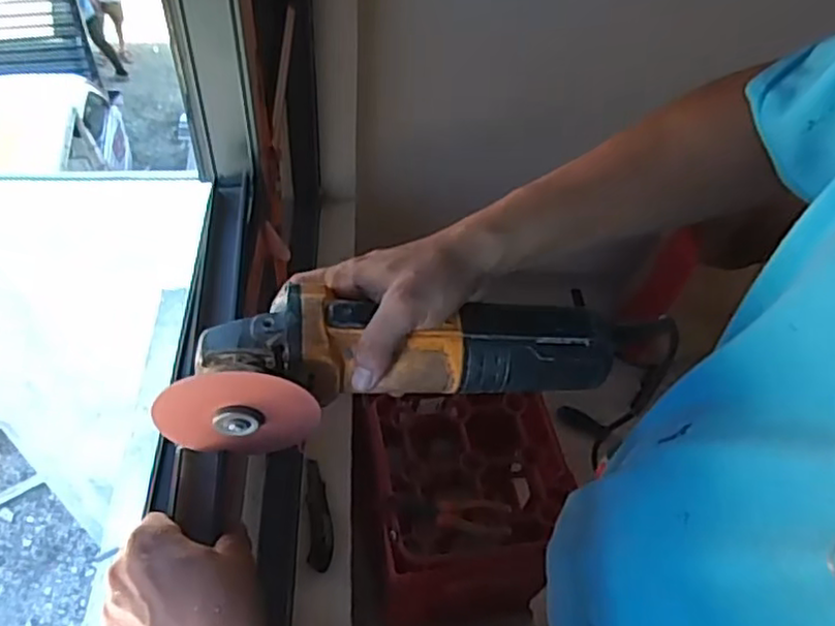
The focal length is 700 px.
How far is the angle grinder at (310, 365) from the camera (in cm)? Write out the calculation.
Edges: (149, 414), (604, 324)
Real span ≈ 29.6 cm
Apparent span = √((604 - 149)² + (414 - 324)²) = 464 px
Depth = focal length × real span / apparent span = 700 × 29.6 / 464 = 44.7 cm
